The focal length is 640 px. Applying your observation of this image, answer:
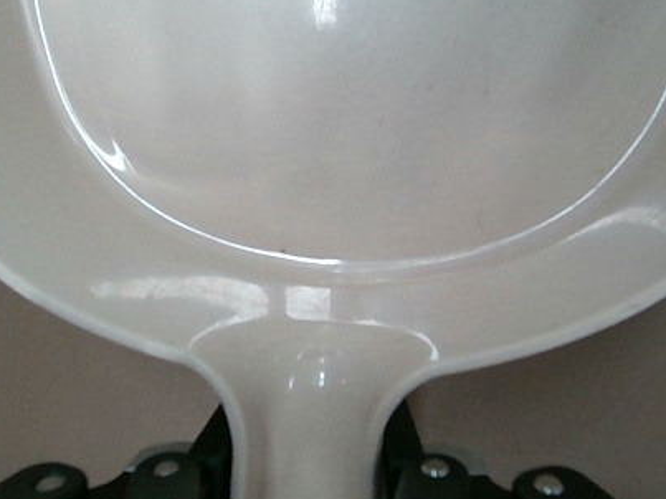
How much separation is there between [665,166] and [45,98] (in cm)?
17.3

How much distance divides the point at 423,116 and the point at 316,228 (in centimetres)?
4.4

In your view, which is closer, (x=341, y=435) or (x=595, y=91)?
(x=341, y=435)

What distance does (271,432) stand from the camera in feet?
0.444

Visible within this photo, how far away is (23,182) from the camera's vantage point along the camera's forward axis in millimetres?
163

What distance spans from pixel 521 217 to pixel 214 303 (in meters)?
0.087

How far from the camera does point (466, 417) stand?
19.9cm

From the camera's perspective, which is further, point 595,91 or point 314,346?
point 595,91

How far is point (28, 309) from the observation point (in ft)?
0.701

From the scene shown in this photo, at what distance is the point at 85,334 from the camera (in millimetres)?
212

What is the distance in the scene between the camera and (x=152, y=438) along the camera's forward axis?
0.700 ft

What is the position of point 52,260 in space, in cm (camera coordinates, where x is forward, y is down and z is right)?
(15.1, 0.2, -6.5)

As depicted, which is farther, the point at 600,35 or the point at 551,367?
the point at 551,367

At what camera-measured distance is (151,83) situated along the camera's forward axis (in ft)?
0.612

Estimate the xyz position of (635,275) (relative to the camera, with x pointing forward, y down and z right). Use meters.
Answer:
(0.136, 0.006, 0.065)

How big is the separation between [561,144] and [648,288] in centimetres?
5.9

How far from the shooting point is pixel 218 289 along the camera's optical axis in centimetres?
16.7
